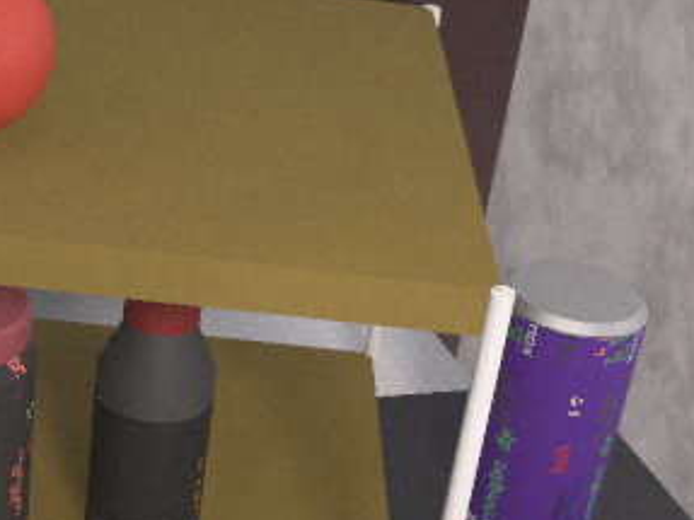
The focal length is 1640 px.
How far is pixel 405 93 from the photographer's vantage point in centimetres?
66.1

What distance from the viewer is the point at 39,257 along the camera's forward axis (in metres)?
0.508

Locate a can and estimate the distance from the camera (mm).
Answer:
(554, 405), 698 mm

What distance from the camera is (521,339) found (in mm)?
694

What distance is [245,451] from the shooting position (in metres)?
0.750

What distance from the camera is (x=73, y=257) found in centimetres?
50.8

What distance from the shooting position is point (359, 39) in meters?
0.709
